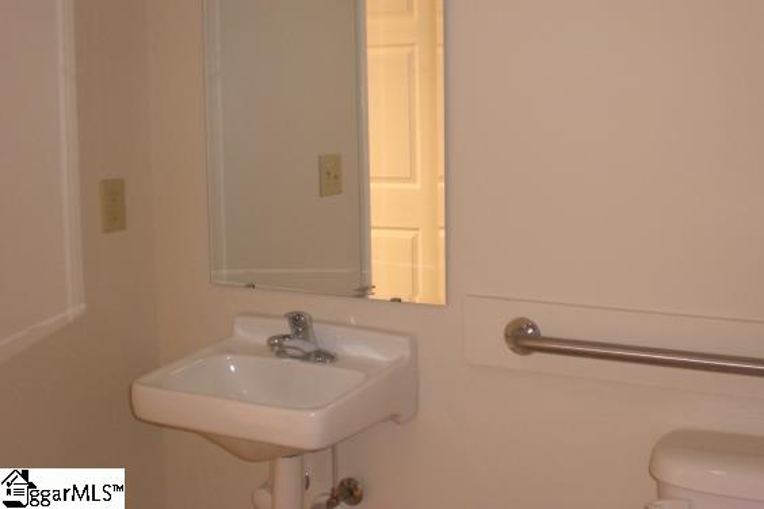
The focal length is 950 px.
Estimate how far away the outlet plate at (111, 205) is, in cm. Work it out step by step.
Edge pixels: (112, 178), (114, 232)
True span ≈ 12.3 cm
Span in the image = √((114 − 112)² + (232 − 178)²) = 54 px
Depth = focal length × true span / span in the image = 950 × 12.3 / 54 = 216.4 cm
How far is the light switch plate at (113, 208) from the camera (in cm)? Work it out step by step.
Edge pixels: (112, 178), (114, 232)
True span ≈ 12.3 cm
Span in the image = √((114 − 112)² + (232 − 178)²) = 54 px
Depth = focal length × true span / span in the image = 950 × 12.3 / 54 = 216.4 cm
